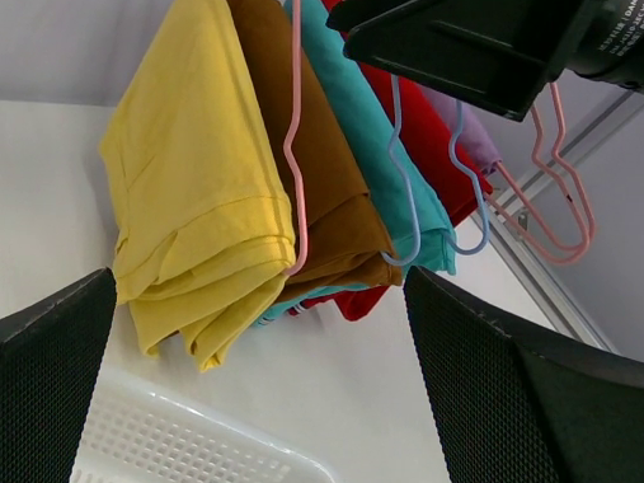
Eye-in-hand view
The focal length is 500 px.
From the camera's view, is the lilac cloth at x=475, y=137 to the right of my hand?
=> Yes
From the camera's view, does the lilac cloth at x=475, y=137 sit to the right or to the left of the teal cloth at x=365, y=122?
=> right
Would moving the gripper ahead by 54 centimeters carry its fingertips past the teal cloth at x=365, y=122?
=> Yes
